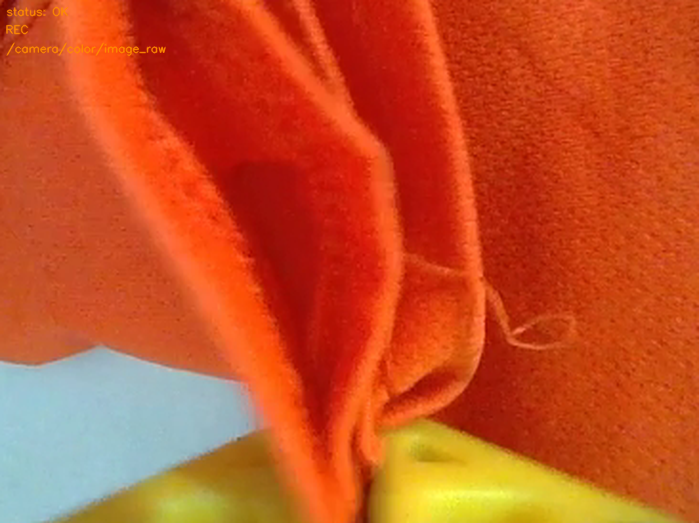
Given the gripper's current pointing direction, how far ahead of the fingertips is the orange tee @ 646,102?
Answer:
About 34 mm.
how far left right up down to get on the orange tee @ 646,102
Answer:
43 mm to the right and 34 mm up.
